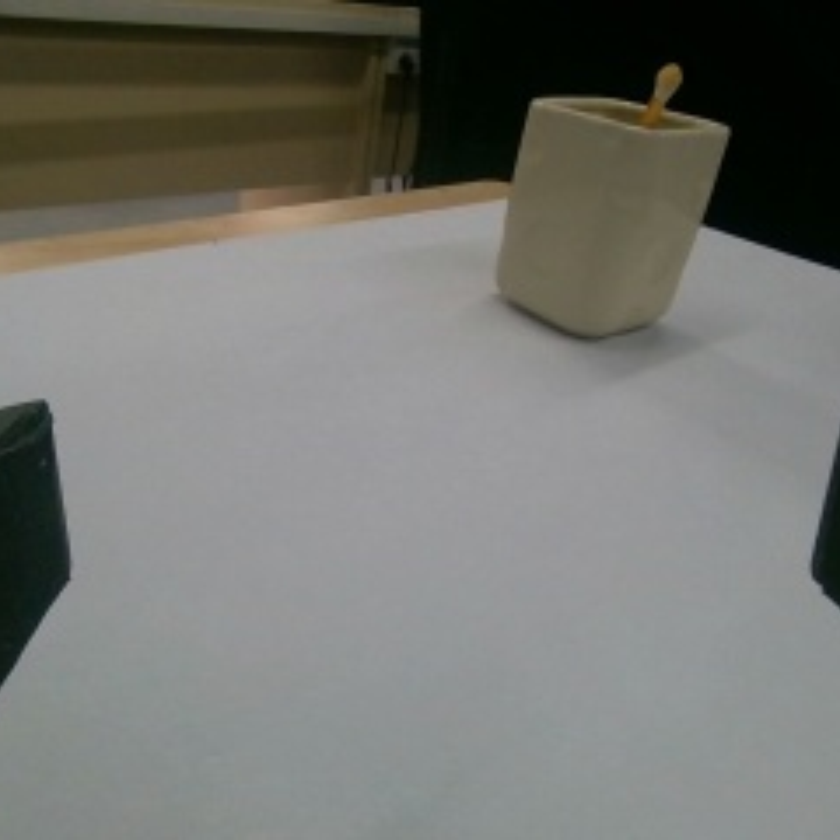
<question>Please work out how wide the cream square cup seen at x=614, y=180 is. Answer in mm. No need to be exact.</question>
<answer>98</answer>
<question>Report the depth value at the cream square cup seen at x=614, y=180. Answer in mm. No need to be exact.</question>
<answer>359</answer>
